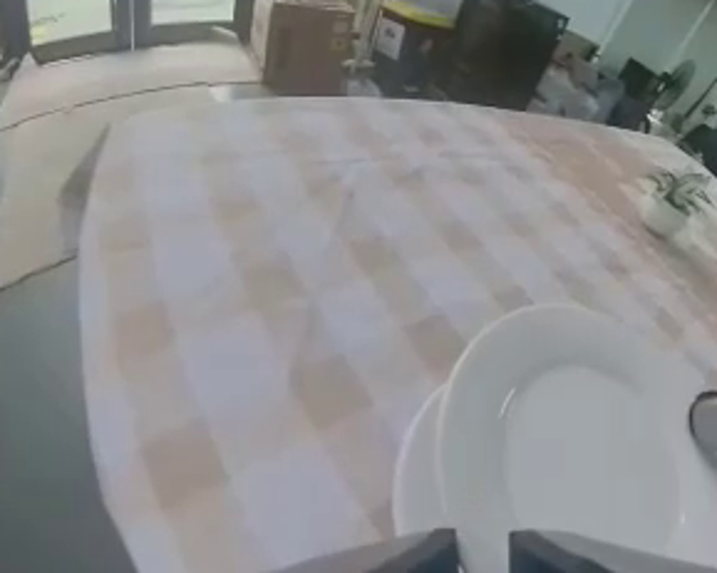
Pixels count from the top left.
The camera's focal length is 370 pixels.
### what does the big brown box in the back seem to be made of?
cardboard

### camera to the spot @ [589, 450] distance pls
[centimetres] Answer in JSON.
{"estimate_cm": 11.2}

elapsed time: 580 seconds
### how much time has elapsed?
580 seconds have elapsed.

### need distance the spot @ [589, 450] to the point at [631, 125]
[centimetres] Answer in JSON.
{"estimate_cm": 476.7}

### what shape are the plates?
round

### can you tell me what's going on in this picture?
a gripper is over a table with a checkered tablecloth, where there are white plates and a small potted plant, with boxes and other clutter in the background.

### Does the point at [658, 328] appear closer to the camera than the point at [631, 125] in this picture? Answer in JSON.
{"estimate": true}

